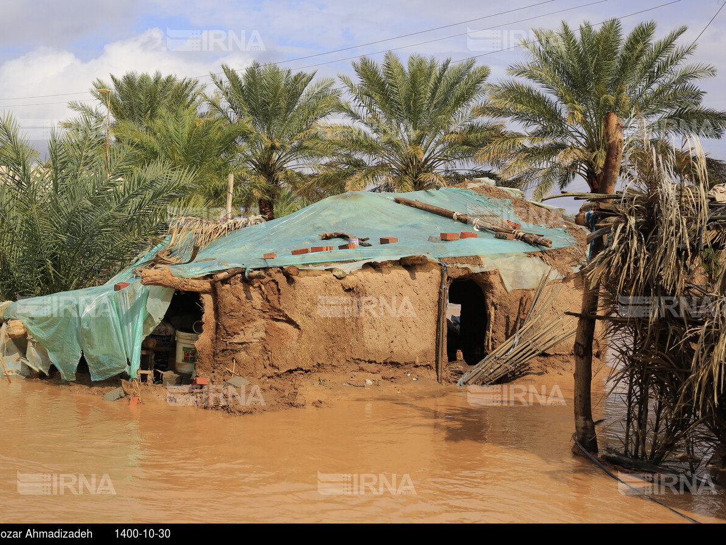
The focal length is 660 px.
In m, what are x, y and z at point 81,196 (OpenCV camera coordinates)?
(-5.40, -1.45, 12.73)

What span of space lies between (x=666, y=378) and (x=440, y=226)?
6.97 m

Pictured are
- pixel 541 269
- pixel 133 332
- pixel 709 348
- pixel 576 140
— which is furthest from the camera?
pixel 576 140

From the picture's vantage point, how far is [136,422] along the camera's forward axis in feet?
28.9

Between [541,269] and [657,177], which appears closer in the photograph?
[657,177]

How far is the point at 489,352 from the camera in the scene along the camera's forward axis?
38.4 feet

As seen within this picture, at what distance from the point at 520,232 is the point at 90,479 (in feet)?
28.7

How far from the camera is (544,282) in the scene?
38.8 feet

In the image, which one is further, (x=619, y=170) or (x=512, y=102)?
(x=512, y=102)

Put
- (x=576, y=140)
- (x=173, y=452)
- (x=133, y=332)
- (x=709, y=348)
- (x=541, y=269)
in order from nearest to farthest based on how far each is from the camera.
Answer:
(x=709, y=348) → (x=173, y=452) → (x=133, y=332) → (x=541, y=269) → (x=576, y=140)

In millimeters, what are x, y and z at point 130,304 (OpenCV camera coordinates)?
(-3558, 483, 10154)

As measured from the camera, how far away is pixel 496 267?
11.6 meters

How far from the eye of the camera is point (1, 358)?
1150 cm

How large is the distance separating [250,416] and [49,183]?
7288 mm

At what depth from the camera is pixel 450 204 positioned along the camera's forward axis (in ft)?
47.9

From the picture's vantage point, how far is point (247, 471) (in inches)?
273

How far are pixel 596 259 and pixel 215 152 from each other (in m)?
13.3

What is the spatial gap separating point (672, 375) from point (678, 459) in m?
1.05

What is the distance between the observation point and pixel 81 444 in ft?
25.5

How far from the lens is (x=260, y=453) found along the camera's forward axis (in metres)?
7.54

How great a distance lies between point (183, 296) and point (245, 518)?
262 inches

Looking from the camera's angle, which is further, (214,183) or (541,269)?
(214,183)

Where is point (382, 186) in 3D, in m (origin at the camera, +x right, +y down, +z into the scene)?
(0.57, -2.56, 19.72)
